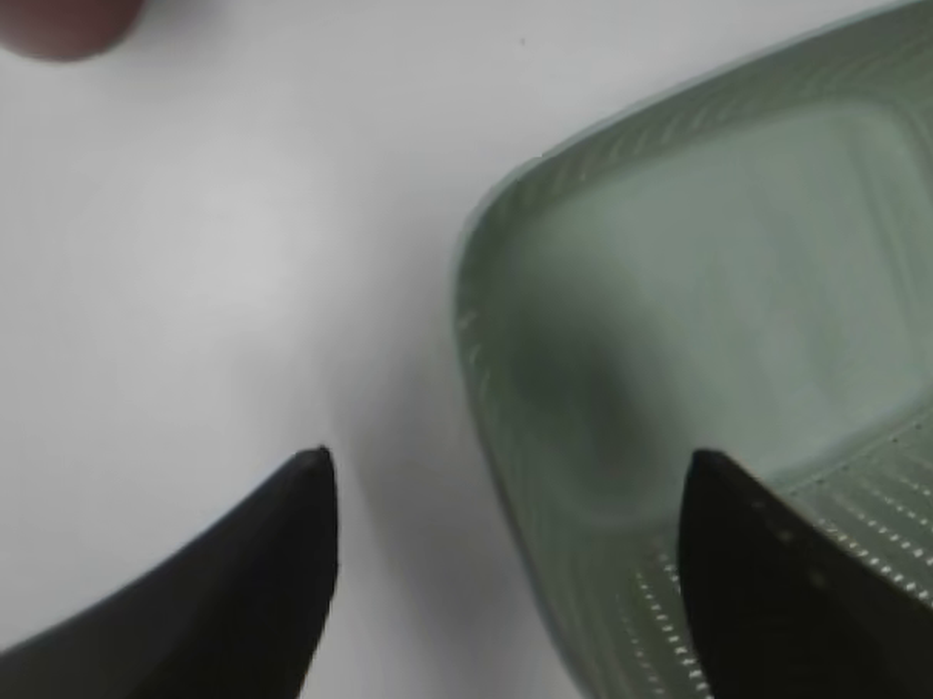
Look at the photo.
For this frame, decide whether the end effector is aligned with the basket at pixel (741,271) to within 0.05 m. Answer: No
How far must I push the gripper forward so the fingertips line up with the basket at pixel (741,271)? Answer in a sentence. Answer: Moving straight along its axis, the tool tip reaches the level of the basket at pixel (741,271) after 0.150 m.
